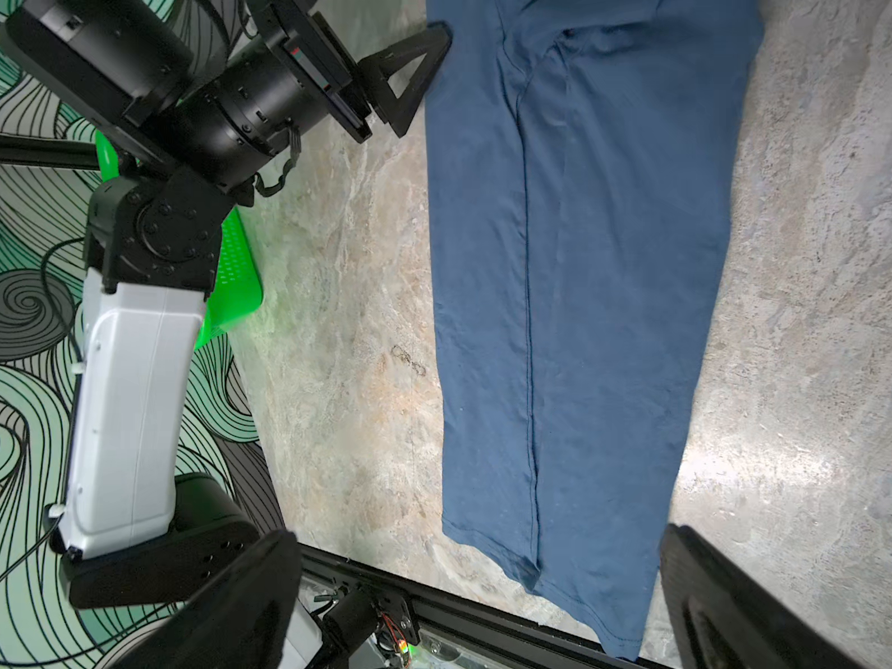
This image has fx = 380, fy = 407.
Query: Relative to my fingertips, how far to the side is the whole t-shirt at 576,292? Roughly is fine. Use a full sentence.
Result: The side offset from the fingertips to the whole t-shirt at 576,292 works out to 8 centimeters to the right.
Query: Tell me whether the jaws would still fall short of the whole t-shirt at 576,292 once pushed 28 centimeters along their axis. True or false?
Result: False.
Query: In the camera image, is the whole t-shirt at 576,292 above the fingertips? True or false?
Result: True.
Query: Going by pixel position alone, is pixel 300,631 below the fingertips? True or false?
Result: True.
